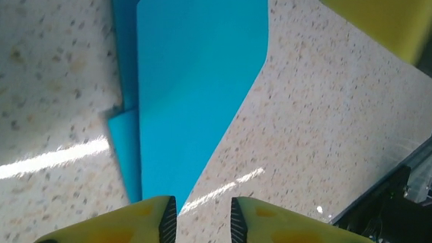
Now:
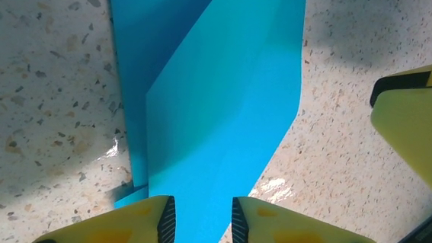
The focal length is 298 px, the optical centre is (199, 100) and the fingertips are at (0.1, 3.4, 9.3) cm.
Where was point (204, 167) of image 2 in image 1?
[186, 99]
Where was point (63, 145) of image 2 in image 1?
[61, 61]
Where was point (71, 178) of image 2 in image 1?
[68, 95]
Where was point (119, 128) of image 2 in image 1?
[111, 50]
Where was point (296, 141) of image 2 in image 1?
[265, 85]
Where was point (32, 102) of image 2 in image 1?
[34, 14]
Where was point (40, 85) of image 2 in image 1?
out of view
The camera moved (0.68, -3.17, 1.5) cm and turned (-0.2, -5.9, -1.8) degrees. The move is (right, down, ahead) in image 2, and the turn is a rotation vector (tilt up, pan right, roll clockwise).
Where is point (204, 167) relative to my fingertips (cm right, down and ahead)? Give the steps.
Same point in image 1: (186, 99)
Lens distortion: small
With the camera's turn undone = (186, 99) rotated by (0.2, 5.9, 1.8) degrees = (217, 98)
Shift in y = 98 − 167 = -69 px
Pixels from centre = 98 − 100 = -2 px
Depth = (focal length × move down − pixels from centre × move ahead) ÷ shift = (298 × (-3.17) − (-2) × 1.5) ÷ (-69) = (-944.66 − (-3)) ÷ (-69) = -941.66 ÷ (-69) = 13.6 cm
Right of the camera = (x − centre x) × depth ÷ focal length = (204 − 199) × 13.6 ÷ 298 = 0.2 cm
Down from the camera = (y − centre y) × depth ÷ focal length = (167 − 100) × 13.6 ÷ 298 = 3.1 cm
Offset = (right, down, depth) − fingertips = (0.2, 3.1, 13.6) − (0.1, 3.4, 9.3) = (0.1, -0.3, 4.3) cm
Is that point where the fingertips would close? no
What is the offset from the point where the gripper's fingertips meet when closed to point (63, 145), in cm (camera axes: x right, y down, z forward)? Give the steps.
Same point in image 1: (61, 61)
Lens distortion: small
With the camera's turn undone = (61, 61) rotated by (0.2, 5.9, 1.8) degrees = (98, 58)
Shift in y = 58 − 145 = -87 px
Pixels from centre = 58 − 100 = -42 px
Depth = (focal length × move down − pixels from centre × move ahead) ÷ shift = (298 × (-3.17) − (-42) × 1.5) ÷ (-87) = (-944.66 − (-63)) ÷ (-87) = -881.66 ÷ (-87) = 10.1 cm
Right of the camera = (x − centre x) × depth ÷ focal length = (63 − 199) × 10.1 ÷ 298 = -4.6 cm
Down from the camera = (y − centre y) × depth ÷ focal length = (145 − 100) × 10.1 ÷ 298 = 1.5 cm
Offset = (right, down, depth) − fingertips = (-4.6, 1.5, 10.1) − (0.1, 3.4, 9.3) = (-4.7, -1.9, 0.8) cm
Is that point where the fingertips would close? maybe
